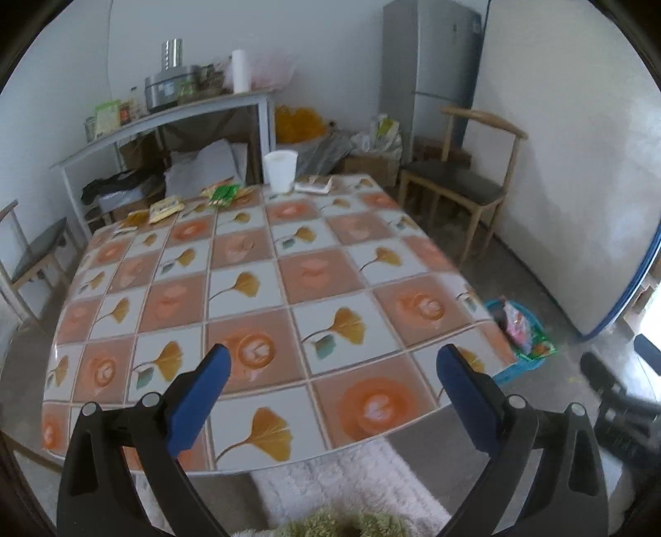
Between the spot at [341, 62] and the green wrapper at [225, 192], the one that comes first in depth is the green wrapper at [225, 192].
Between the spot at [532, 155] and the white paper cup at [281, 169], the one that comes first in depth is the white paper cup at [281, 169].
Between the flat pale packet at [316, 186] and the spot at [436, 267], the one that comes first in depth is the spot at [436, 267].
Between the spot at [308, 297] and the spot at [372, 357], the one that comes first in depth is the spot at [372, 357].
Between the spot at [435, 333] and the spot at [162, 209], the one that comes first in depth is the spot at [435, 333].
